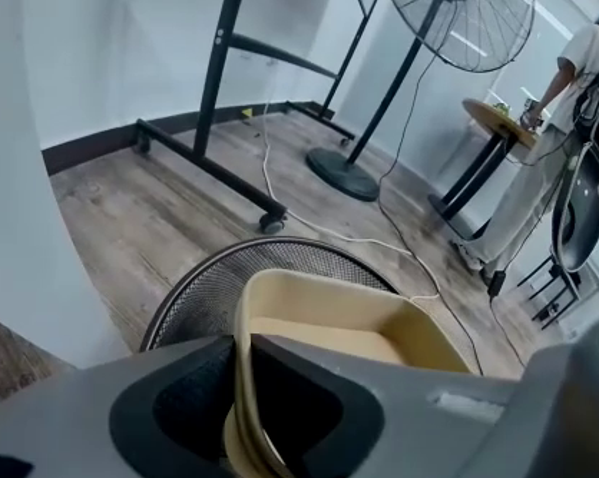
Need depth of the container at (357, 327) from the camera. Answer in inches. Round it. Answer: Roughly 8 in
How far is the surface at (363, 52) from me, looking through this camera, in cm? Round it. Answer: Roughly 163 cm
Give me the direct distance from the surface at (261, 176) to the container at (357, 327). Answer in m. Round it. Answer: Roughly 0.66 m
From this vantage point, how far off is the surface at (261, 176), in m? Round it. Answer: Roughly 0.75 m
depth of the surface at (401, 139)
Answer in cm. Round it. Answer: Roughly 199 cm
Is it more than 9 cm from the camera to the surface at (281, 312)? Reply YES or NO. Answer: YES
